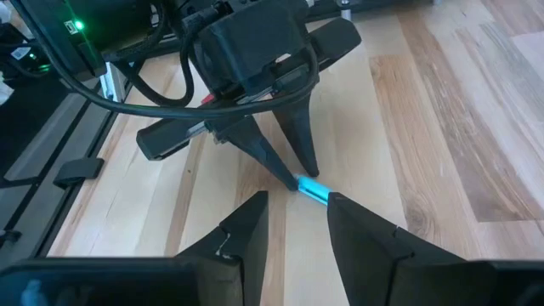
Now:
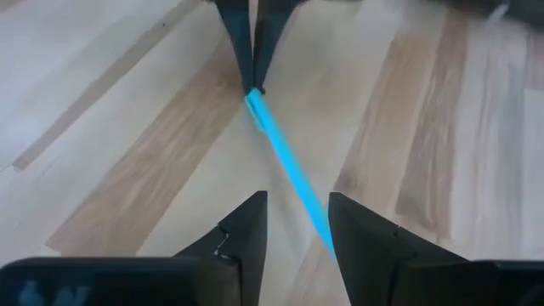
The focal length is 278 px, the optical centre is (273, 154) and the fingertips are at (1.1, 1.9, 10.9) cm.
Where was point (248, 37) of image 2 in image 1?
[272, 150]
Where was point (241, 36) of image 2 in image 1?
[267, 154]
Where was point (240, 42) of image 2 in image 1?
[269, 158]
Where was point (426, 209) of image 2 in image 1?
[504, 201]
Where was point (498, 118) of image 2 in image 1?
[506, 76]
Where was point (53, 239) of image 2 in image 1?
out of view
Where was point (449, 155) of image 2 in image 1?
[488, 138]
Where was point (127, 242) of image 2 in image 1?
out of view
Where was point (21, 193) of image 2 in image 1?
out of view
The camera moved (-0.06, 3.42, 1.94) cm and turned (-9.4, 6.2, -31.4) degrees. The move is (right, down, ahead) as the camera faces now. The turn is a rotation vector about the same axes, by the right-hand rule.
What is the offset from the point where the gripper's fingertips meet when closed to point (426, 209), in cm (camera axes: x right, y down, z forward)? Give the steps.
Match in image 1: (504, 201)
Lens distortion: small
With the camera's turn undone = (504, 201) rotated by (9.4, -6.2, 31.4) degrees = (411, 248)
Shift in y = 248 - 209 = 39 px
Pixels from centre = 248 - 154 = 94 px
Depth = (focal length * move down - pixels from centre * move ahead) / shift = (278 * 3.42 - 94 * 1.94) / 39 = (950.76 - 182.36) / 39 = 768.4 / 39 = 19.7 cm
Right of the camera: about 11.0 cm
Down from the camera: about 4.0 cm
Offset = (right, down, depth) - fingertips = (11.0, 4.0, 19.7) - (1.1, 1.9, 10.9) = (9.9, 2.1, 8.8) cm
Between the fingers? no
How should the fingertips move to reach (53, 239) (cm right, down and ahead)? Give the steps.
Match in image 1: out of view, so can't triangulate
Depth: about 15.3 cm
Right of the camera: about -12.3 cm
Down from the camera: about 4.7 cm
Offset = (right, down, depth) - fingertips = (-12.3, 4.7, 15.3) - (1.1, 1.9, 10.9) = (-13.4, 2.8, 4.4) cm
Between the fingers? no
